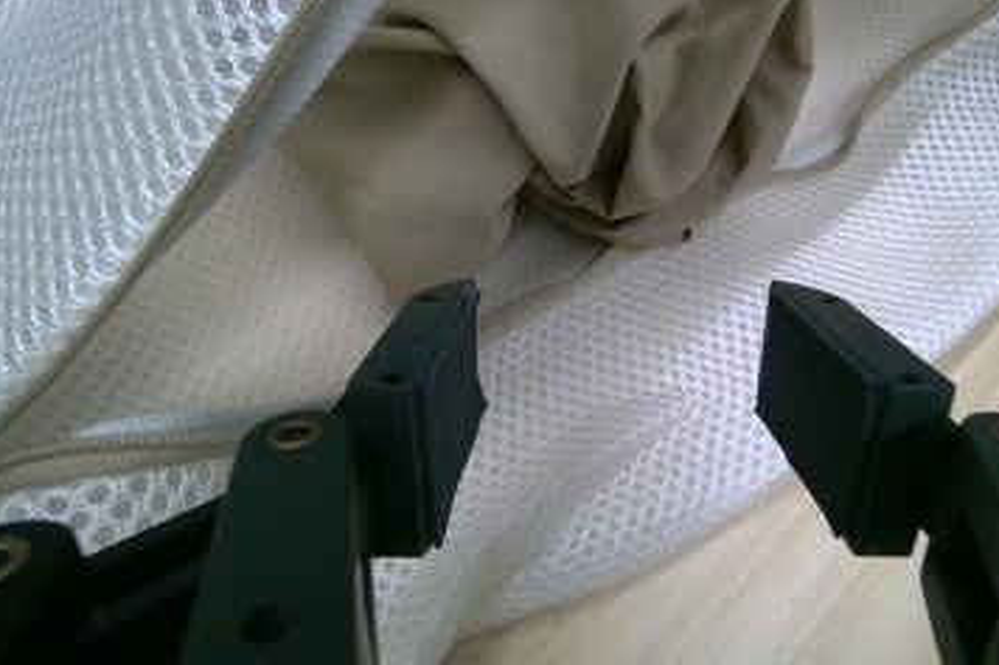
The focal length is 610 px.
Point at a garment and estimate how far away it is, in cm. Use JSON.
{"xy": [576, 119], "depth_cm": 13.4}
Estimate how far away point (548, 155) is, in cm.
13.5
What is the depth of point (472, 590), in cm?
13.7
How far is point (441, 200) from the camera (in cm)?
14.1
